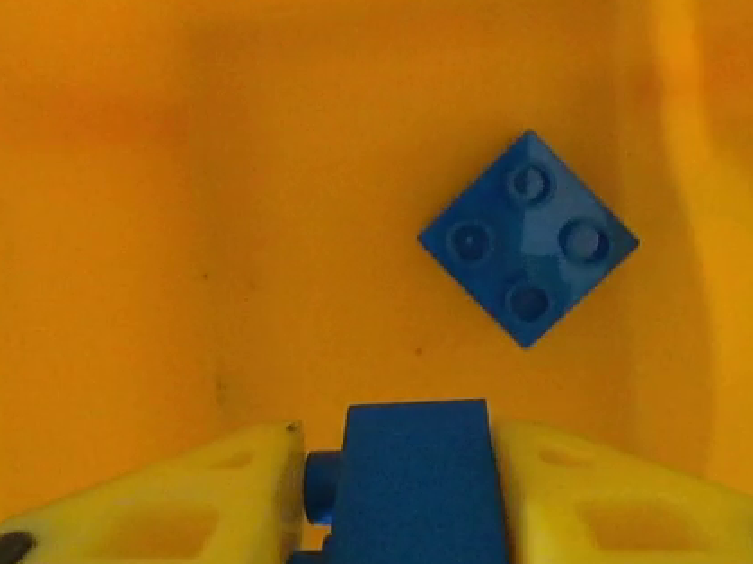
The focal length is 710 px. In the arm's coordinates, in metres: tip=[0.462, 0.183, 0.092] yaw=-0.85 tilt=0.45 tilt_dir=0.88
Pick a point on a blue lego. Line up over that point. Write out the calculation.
Blue lego: at (416, 548)
Spot straight below the gripper: (396, 457)
Error right in the image ≈ 0.003 m
Error up in the image ≈ -0.001 m
Image right, in the arm's axes = (cos(yaw), sin(yaw)) = (cos(-0.85), sin(-0.85)) = (0.660, -0.751)
Image up, in the arm's axes = (-sin(yaw), cos(yaw)) = (0.751, 0.660)
Move = error right × image right + error up × image up = 0.003 × (0.660, -0.751) + (-0.001) × (0.751, 0.660) = (0.001, -0.003) m
Target = tip + move = (0.462, 0.183) + (0.001, -0.003) = (0.463, 0.180) m
Length of the move = √(0.001² + (-0.003)²) = 0.003 m
Lined up already (within 0.02 m)? 0.003 < 0.02, so yes
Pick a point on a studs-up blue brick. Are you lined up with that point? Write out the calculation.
Studs-up blue brick: at (527, 237)
Spot straight below the gripper: (396, 457)
Error right in the image ≈ 0.022 m
Error up in the image ≈ 0.025 m
Image right, in the arm's axes = (cos(yaw), sin(yaw)) = (cos(-0.85), sin(-0.85)) = (0.660, -0.751)
Image up, in the arm's axes = (-sin(yaw), cos(yaw)) = (0.751, 0.660)
Move = error right × image right + error up × image up = 0.022 × (0.660, -0.751) + 0.025 × (0.751, 0.660) = (0.033, 0.000) m
Target = tip + move = (0.462, 0.183) + (0.033, 0.000) = (0.495, 0.183) m
Length of the move = √(0.033² + 0.000²) = 0.033 m
Lined up (within 0.02 m)? 0.033 ≥ 0.02, so no
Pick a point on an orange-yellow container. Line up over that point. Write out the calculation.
Orange-yellow container: at (207, 45)
Spot straight below the gripper: (396, 457)
Error right in the image ≈ -0.046 m
Error up in the image ≈ 0.067 m
Image right, in the arm's axes = (cos(yaw), sin(yaw)) = (cos(-0.85), sin(-0.85)) = (0.660, -0.751)
Image up, in the arm's axes = (-sin(yaw), cos(yaw)) = (0.751, 0.660)
Move = error right × image right + error up × image up = -0.046 × (0.660, -0.751) + 0.067 × (0.751, 0.660) = (0.020, 0.079) m
Target = tip + move = (0.462, 0.183) + (0.020, 0.079) = (0.482, 0.262) m
Length of the move = √(0.020² + 0.079²) = 0.081 m
Lined up already (within 0.02 m)? 0.081 ≥ 0.02, so no
